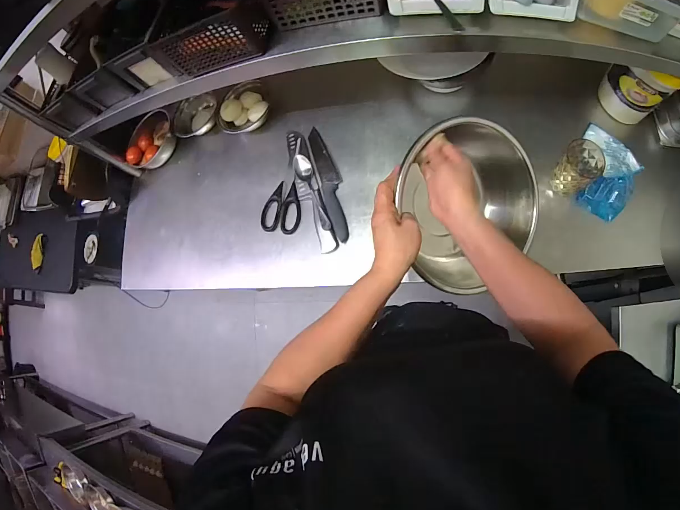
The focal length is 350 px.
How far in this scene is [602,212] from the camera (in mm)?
550

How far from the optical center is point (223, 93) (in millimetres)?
764

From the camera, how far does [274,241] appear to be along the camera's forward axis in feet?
2.351

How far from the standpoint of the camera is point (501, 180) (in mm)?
678

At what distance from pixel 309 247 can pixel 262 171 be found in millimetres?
211

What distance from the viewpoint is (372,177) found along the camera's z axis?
68.2 cm

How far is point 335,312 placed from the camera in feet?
1.361

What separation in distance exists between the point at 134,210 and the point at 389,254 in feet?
2.638

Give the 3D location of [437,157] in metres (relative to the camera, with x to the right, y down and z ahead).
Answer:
(0.132, -0.137, 0.454)

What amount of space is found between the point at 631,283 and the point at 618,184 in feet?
0.675

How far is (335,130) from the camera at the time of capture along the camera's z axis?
72.5 centimetres

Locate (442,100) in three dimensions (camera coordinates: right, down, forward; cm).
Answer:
(21.3, -33.9, 67.6)

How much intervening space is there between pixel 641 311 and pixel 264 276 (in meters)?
0.790

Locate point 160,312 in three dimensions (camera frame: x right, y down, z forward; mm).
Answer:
(-1014, 311, 1723)

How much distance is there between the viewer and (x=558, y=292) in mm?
334

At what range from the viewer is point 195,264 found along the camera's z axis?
2.514 feet
